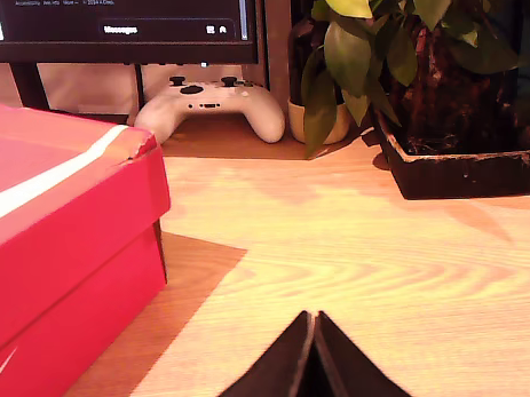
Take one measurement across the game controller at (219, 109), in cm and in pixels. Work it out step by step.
True size ≈ 14.8 cm
Edges: (141, 110), (279, 109)
Apparent size = √((279 - 141)² + (110 - 109)²) = 138 px
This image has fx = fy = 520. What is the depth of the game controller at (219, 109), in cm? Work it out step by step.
Distance = focal length · true size / apparent size = 520 · 14.8 / 138 = 55.8 cm
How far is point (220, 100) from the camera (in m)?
0.564
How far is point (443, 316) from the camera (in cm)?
32.8
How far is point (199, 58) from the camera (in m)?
0.431
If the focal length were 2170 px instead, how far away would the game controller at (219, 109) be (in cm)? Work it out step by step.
Distance = focal length · true size / apparent size = 2170 · 14.8 / 138 = 232.7 cm
